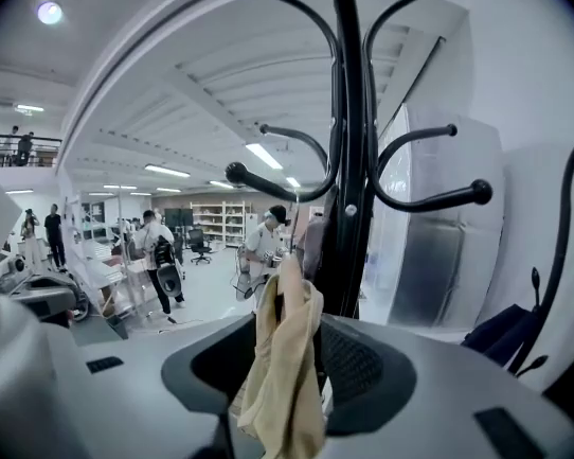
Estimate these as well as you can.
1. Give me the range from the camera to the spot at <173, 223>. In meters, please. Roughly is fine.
4.60 meters
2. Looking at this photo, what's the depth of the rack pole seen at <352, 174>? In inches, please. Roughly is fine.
6 inches
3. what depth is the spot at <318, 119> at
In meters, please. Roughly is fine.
1.87 meters
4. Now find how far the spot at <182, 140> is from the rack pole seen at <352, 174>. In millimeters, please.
3313 millimeters
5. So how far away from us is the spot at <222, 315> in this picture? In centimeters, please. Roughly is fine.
218 centimeters
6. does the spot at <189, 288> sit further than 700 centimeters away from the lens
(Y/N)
N
